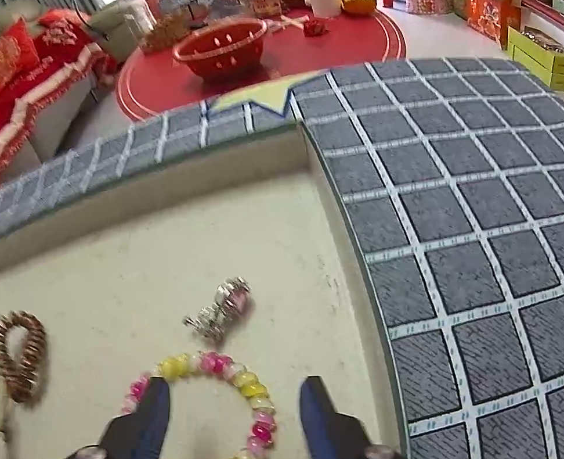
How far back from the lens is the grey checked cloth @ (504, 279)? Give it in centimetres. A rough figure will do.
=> 15 cm
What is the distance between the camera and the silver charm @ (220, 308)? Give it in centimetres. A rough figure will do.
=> 16 cm
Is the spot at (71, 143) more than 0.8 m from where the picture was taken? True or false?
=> true
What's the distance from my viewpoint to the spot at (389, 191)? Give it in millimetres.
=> 203 mm
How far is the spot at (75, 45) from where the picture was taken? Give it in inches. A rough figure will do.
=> 61 in
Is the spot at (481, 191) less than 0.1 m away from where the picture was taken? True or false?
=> false
